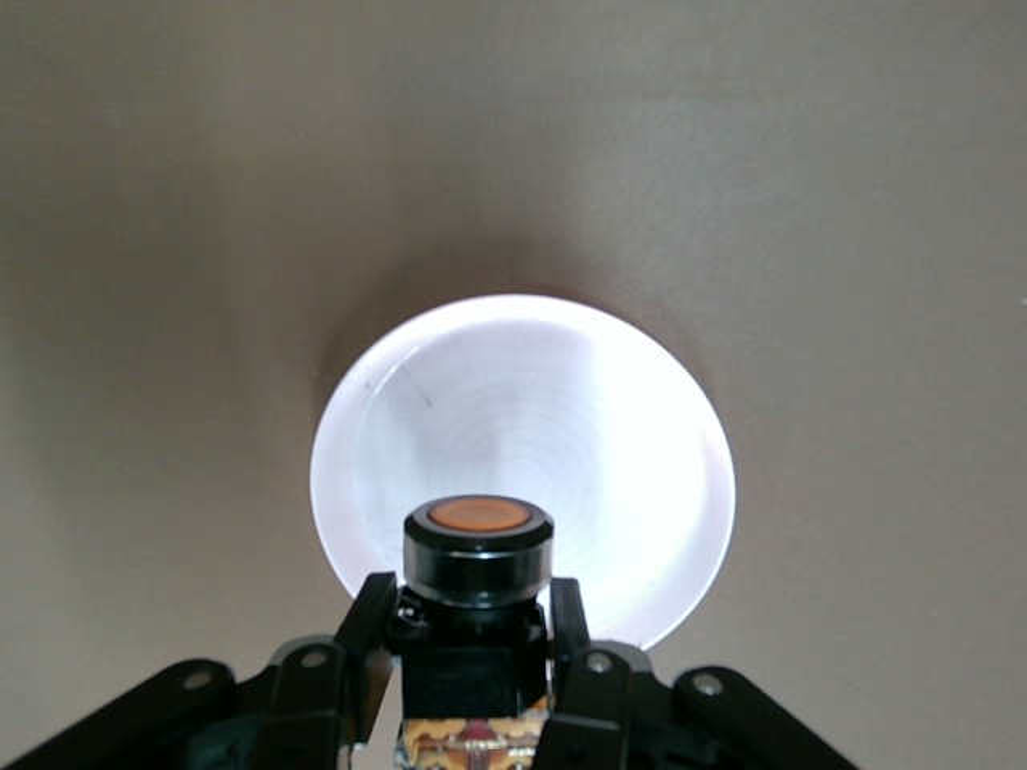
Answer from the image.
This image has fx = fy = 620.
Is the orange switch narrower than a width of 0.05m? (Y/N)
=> Y
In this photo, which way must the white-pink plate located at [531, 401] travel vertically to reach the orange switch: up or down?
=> Down
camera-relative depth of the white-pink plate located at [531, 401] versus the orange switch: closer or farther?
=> Farther
